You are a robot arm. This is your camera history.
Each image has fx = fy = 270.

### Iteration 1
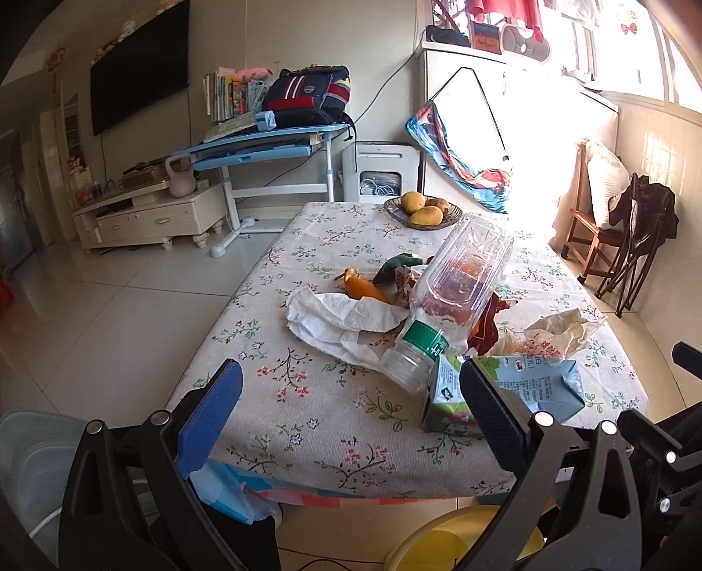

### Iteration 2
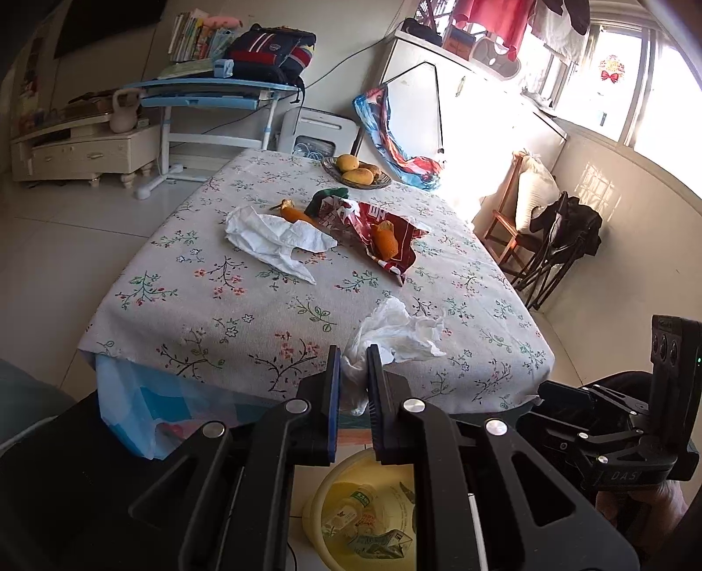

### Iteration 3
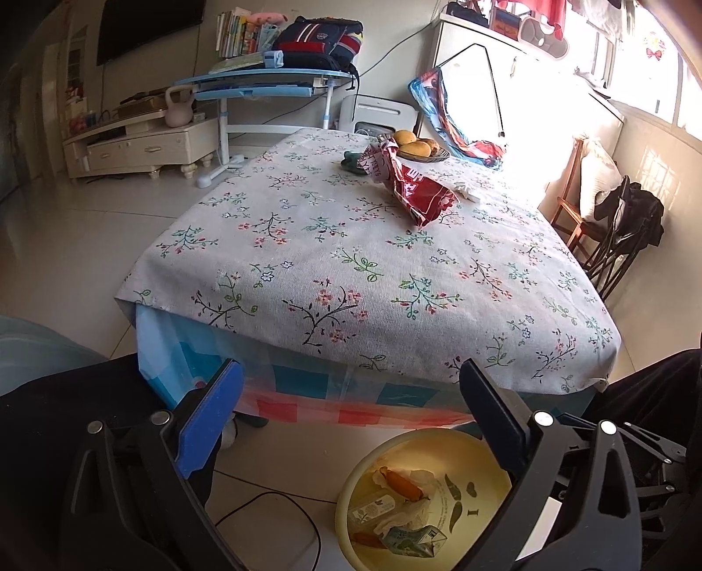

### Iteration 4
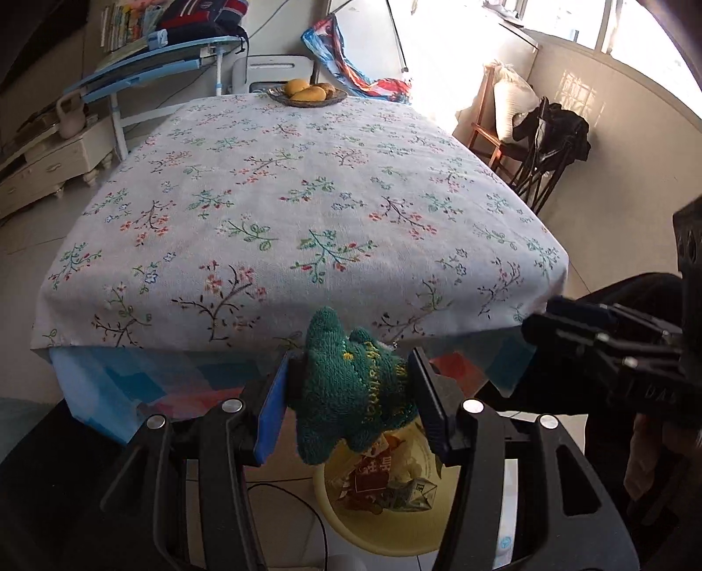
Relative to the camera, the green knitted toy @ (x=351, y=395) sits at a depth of 3.6 in.
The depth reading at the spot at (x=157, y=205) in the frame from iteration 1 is 48.3 in.
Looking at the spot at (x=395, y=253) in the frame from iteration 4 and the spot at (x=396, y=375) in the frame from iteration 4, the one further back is the spot at (x=395, y=253) in the frame from iteration 4.
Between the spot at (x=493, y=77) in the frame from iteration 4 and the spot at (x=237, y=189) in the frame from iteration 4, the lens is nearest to the spot at (x=237, y=189) in the frame from iteration 4.
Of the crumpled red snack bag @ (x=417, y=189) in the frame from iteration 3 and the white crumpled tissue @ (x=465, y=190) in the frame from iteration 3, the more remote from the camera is the white crumpled tissue.
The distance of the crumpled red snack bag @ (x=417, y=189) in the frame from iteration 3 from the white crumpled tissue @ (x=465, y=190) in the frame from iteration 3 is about 4.1 in.
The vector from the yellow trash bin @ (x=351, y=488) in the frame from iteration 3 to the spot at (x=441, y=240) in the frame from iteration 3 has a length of 10.7 in.
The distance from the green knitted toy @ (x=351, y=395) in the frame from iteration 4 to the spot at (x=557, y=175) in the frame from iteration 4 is 56.6 in.
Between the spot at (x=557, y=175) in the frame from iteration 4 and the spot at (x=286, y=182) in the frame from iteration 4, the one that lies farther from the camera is the spot at (x=557, y=175) in the frame from iteration 4.
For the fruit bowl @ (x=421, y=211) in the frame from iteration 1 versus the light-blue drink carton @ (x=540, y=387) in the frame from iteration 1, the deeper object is the fruit bowl.
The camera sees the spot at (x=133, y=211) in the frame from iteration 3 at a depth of 38.8 in.
